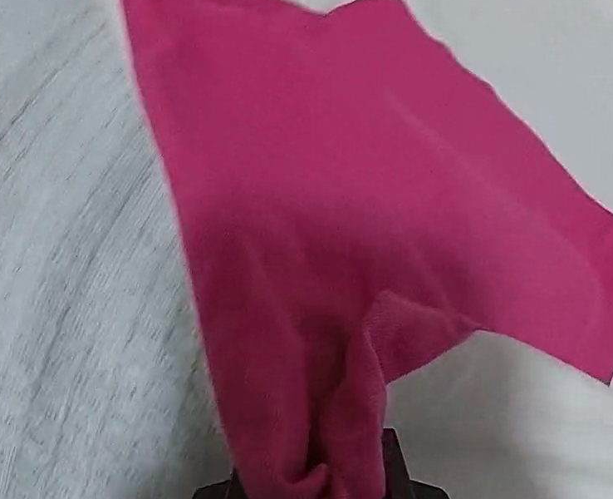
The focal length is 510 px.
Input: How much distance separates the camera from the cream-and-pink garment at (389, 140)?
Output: 16.9 centimeters
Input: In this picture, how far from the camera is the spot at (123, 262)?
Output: 12.7 centimeters
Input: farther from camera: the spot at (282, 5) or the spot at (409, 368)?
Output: the spot at (282, 5)
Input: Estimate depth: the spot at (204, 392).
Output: 12.2 centimeters
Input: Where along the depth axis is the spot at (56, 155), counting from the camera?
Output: 13.2 centimeters
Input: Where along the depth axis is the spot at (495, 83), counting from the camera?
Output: 22.0 centimeters
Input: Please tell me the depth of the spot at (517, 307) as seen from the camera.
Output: 16.2 centimeters
